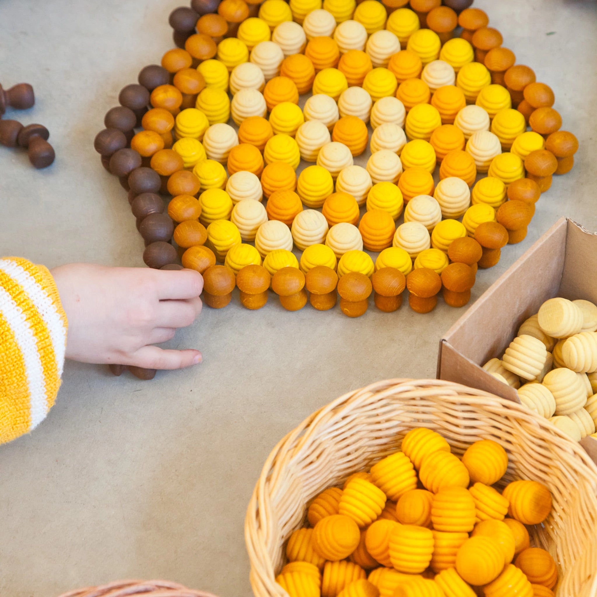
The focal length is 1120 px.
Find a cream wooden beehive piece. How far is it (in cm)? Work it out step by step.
Pixel: (566, 390)
Endpoints: (554, 369), (577, 409)
Size in the image = sqrt((577 - 554)**2 + (409 - 369)**2) = 46 px
Physical size ~ 2.4 cm
Depth = focal length * physical size / size in the image = 1120 * 2.4 / 46 = 58.4 cm
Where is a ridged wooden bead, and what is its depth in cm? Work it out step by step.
Pixel: (362, 502)
Endpoints: (351, 481), (372, 521)
Size in the image = sqrt((372 - 351)**2 + (521 - 481)**2) = 45 px
Physical size ~ 2.2 cm
Depth = focal length * physical size / size in the image = 1120 * 2.2 / 45 = 54.8 cm
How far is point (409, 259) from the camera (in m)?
0.650
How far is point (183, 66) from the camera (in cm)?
72.7
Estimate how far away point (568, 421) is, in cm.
57.0
